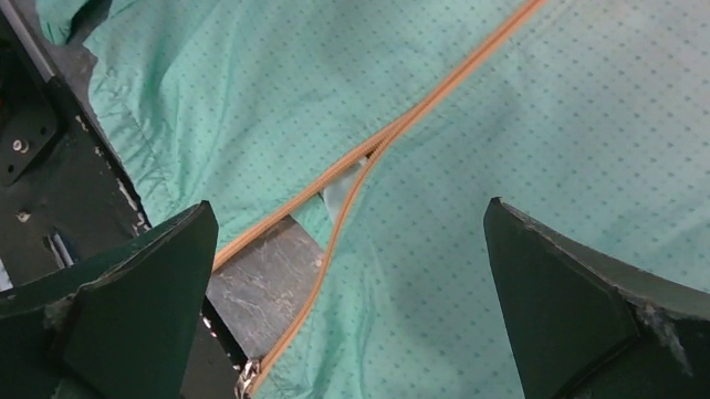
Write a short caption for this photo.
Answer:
Gripper over dotted teal fabric
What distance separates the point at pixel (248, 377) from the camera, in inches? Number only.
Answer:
10.4
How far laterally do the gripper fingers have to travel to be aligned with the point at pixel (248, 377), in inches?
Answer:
2.3 to the left
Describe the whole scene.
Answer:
A teal fabric item with a pattern of small dark dots lies spread over a worn grey surface, with two orange-brown strips running diagonally across it and separating toward the lower left. Two dark gripper fingers reach in from the lower left and right edges. Scuffed black equipment with screws is visible along the left side.
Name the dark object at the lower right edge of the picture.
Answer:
a gripper finger
